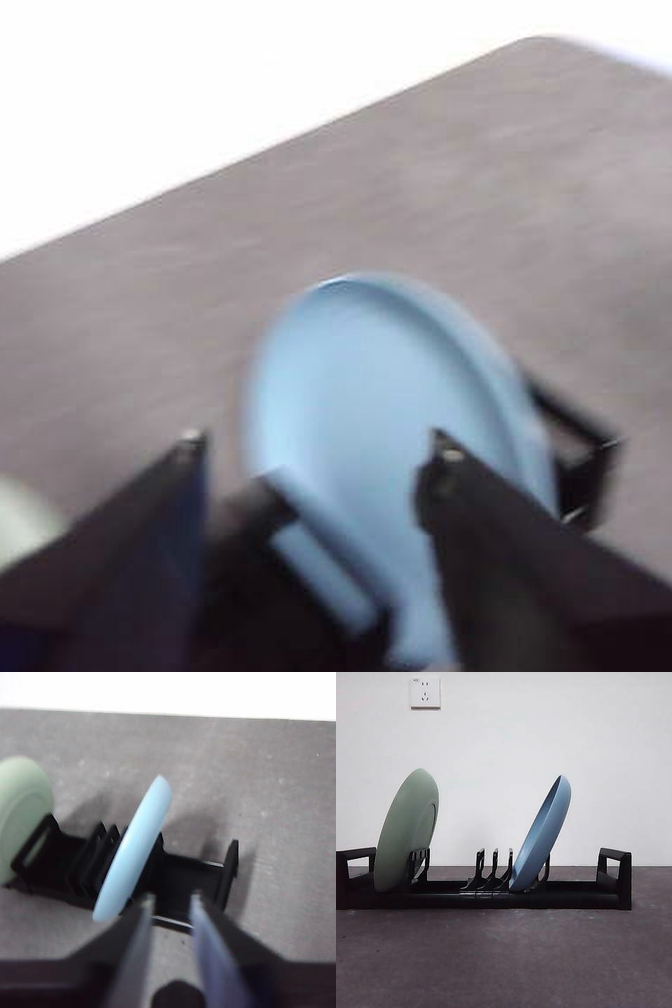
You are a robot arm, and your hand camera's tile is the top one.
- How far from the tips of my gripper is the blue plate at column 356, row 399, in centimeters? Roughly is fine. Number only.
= 33
